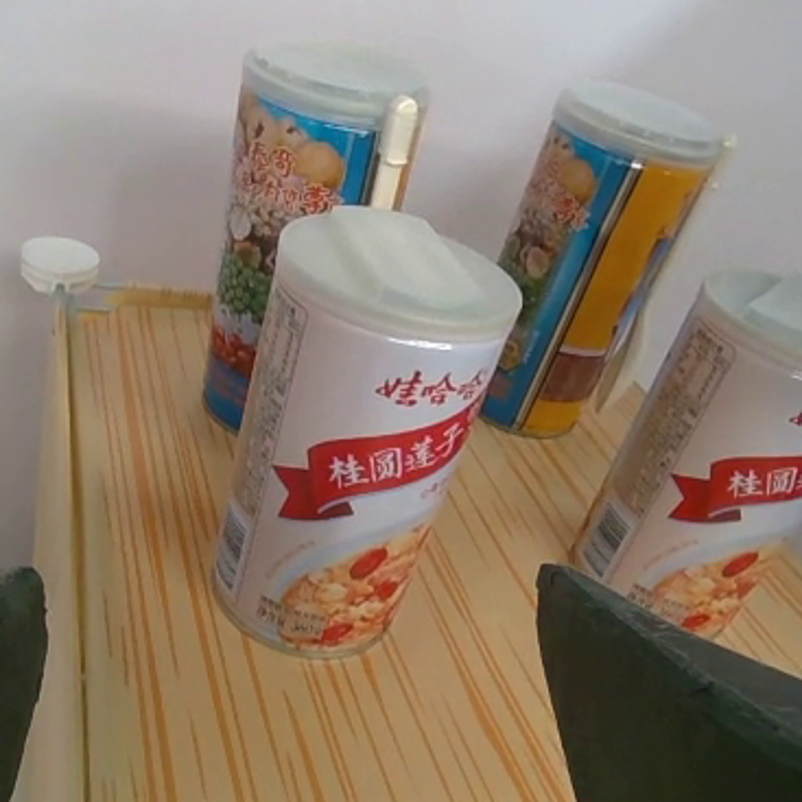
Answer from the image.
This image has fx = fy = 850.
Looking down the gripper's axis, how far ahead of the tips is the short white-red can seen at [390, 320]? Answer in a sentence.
The forward distance from the fingertips along the approach axis to the short white-red can seen at [390, 320] is 7.8 cm.
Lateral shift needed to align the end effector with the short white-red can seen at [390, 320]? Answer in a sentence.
The lateral offset of the short white-red can seen at [390, 320] from the gripper fingertips is 2.4 cm to the right.
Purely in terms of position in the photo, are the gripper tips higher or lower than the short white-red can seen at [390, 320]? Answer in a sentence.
In the photo, the gripper tips appear lower than the short white-red can seen at [390, 320].
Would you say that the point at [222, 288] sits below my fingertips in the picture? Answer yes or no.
No.
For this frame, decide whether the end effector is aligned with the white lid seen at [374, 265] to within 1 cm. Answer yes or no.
No.
